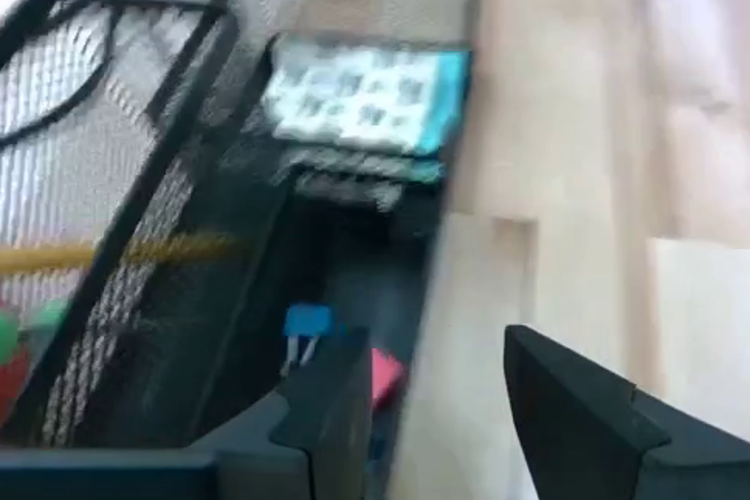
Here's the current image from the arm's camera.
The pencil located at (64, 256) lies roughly 8.8 centimeters from the fingertips.
